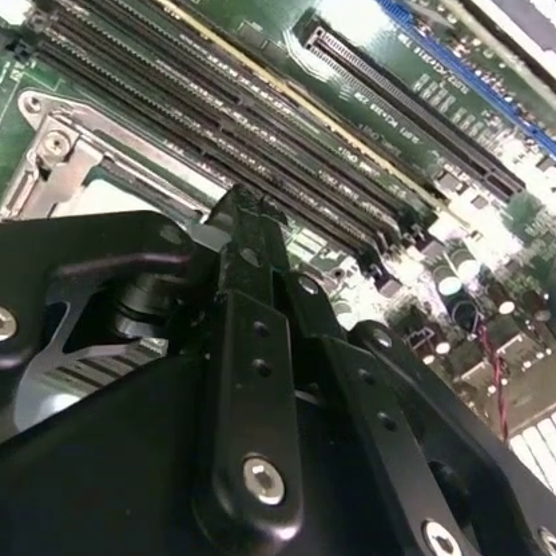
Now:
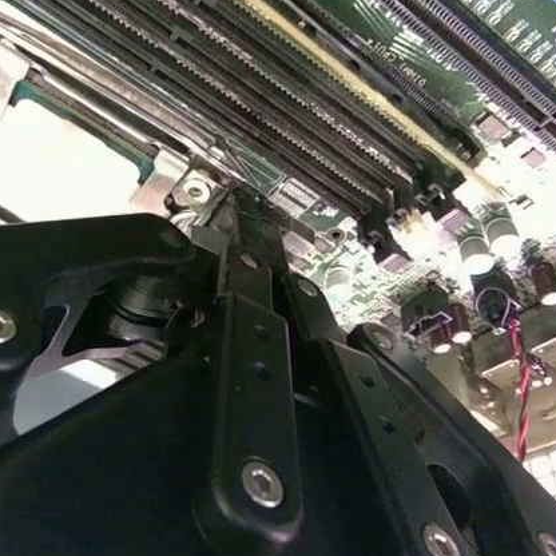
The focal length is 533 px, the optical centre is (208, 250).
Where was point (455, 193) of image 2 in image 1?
[429, 230]
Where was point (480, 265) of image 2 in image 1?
[451, 286]
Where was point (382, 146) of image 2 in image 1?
[373, 200]
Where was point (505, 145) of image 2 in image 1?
[459, 194]
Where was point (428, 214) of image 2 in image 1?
[412, 247]
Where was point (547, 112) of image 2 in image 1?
[487, 168]
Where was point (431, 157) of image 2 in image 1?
[408, 206]
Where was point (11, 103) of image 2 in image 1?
[84, 184]
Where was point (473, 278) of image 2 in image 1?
[446, 298]
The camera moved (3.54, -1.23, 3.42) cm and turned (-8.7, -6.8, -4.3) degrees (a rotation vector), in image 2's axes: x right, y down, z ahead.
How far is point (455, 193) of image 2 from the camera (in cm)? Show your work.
In image 1: (429, 230)
Lens distortion: small
Corrected for the turn = (429, 230) rotated by (8.7, 6.8, 4.3) degrees = (516, 165)
Shift in x = 516 - 455 = 61 px
Pixels from centre = 516 - 208 = 308 px
Depth = (focal length * move right - pixels from centre * move ahead) / shift = (533 * 3.54 - 308 * 3.42) / 61 = (1886.82 - 1053.36) / 61 = 833.46 / 61 = 13.7 cm
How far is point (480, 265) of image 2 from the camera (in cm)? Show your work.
In image 1: (451, 286)
Lens distortion: small
Corrected for the turn = (451, 286) rotated by (8.7, 6.8, 4.3) degrees = (531, 226)
Shift in x = 531 - 480 = 51 px
Pixels from centre = 531 - 208 = 323 px
Depth = (focal length * move right - pixels from centre * move ahead) / shift = (533 * 3.54 - 323 * 3.42) / 51 = (1886.82 - 1104.66) / 51 = 782.16 / 51 = 15.3 cm
